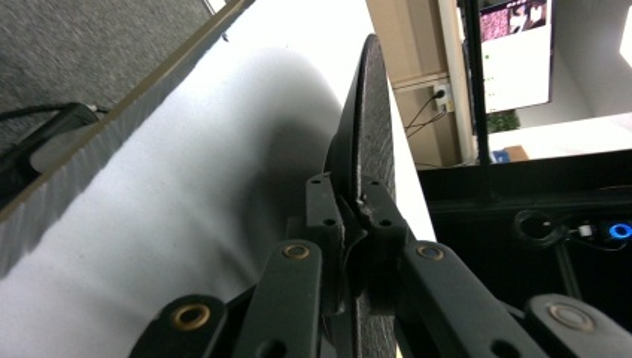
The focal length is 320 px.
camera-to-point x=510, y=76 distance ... 166 cm
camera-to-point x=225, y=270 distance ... 11 cm
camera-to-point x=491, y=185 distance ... 135 cm
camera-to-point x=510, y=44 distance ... 152 cm
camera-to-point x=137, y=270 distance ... 8 cm
